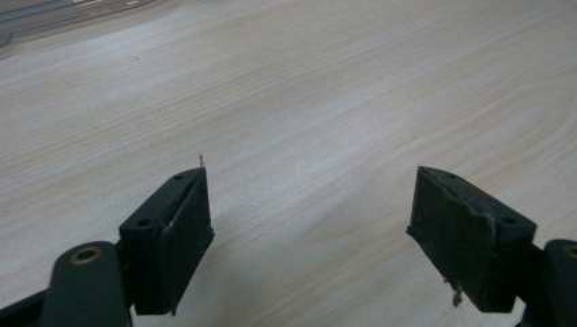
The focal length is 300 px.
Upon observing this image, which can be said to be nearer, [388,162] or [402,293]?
[402,293]

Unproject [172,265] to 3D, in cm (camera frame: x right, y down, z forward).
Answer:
(-2.7, 2.3, 6.8)

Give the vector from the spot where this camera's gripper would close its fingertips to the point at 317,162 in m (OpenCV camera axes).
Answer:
(0.003, -0.008, 0.020)

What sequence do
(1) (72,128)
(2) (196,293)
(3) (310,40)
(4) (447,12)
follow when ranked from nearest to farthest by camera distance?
(2) (196,293), (1) (72,128), (3) (310,40), (4) (447,12)

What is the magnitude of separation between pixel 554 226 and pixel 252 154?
0.139 m

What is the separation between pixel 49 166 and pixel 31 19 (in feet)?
0.268

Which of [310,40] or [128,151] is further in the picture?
[310,40]

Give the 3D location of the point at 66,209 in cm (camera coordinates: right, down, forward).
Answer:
(-8.6, 1.7, 11.3)

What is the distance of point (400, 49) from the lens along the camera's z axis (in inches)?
6.65

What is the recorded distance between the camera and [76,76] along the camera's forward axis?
0.139 metres

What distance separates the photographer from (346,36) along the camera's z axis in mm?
169

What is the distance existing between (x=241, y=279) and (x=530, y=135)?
160 mm

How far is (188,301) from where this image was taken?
105 mm

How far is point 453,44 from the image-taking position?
17.6cm

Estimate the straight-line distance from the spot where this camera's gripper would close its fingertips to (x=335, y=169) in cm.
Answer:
2.3

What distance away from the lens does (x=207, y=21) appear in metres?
0.163

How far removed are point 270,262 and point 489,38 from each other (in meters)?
0.187

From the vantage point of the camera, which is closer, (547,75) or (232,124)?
(232,124)

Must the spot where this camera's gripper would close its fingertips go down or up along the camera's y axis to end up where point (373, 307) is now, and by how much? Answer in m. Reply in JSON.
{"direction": "down", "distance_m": 0.046}

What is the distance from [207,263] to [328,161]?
0.217ft

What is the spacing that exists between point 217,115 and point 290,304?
0.286 ft

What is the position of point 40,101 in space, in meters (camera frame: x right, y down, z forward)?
(-0.111, -0.028, 0.131)

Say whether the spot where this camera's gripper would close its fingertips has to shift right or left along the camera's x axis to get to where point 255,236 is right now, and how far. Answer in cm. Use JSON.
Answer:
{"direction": "left", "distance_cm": 2.3}

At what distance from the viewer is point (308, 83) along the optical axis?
152mm

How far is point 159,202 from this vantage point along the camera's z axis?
71mm

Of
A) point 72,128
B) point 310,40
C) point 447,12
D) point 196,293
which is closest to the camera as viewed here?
point 196,293

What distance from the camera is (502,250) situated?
0.065 metres
